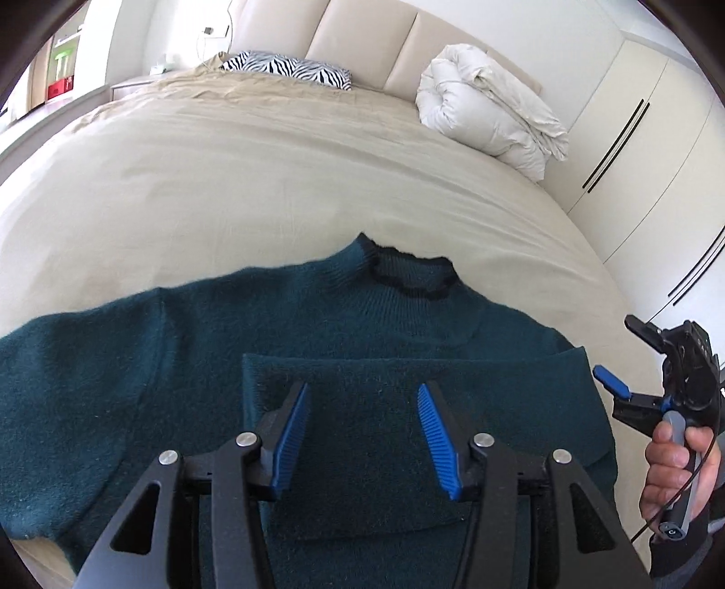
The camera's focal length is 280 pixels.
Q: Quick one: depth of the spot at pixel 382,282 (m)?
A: 0.227 metres
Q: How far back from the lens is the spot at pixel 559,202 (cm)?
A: 150.7 centimetres
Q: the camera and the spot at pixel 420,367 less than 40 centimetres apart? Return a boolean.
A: true
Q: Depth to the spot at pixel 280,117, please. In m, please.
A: 0.437 metres
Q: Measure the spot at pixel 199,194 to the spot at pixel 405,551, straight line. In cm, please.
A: 33.4 centimetres
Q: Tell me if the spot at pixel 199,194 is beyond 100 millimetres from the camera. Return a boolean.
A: true
